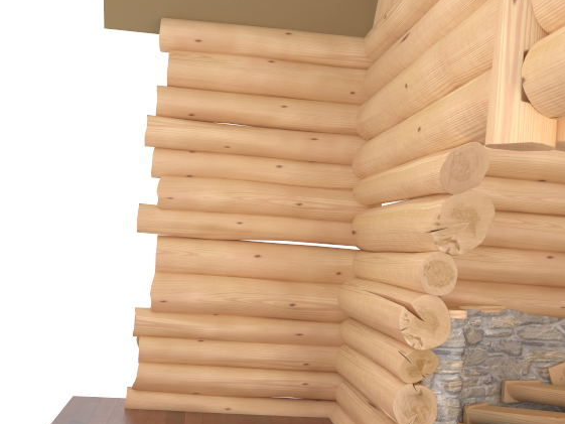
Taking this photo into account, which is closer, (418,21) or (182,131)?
(418,21)

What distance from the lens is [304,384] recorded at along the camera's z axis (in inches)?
400

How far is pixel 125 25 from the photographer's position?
1024 cm

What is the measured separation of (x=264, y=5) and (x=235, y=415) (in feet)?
15.1

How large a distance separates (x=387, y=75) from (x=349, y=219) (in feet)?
6.09

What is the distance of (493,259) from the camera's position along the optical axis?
8536 mm

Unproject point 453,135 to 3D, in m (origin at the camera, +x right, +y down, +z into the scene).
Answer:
(1.23, -0.55, 6.43)

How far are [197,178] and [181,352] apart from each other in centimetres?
197

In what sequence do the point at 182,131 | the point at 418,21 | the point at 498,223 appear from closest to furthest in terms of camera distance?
the point at 418,21, the point at 498,223, the point at 182,131

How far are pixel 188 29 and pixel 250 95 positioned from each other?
97 centimetres

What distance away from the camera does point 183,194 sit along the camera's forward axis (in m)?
10.1

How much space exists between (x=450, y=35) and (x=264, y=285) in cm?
449

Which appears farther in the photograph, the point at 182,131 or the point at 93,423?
the point at 182,131

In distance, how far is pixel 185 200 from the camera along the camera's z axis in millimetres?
10090

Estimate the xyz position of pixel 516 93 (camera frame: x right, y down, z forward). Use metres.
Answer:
(1.31, -0.67, 5.01)

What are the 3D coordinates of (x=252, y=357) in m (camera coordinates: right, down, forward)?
(-0.35, 1.66, 10.16)

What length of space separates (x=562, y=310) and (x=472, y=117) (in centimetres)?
350

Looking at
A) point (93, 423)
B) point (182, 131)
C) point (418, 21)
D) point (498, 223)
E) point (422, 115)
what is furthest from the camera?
point (182, 131)

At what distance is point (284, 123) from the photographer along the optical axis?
10.2 metres

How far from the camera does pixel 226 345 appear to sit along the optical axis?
33.3ft

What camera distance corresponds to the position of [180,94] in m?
10.1

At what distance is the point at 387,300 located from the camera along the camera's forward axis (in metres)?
7.74
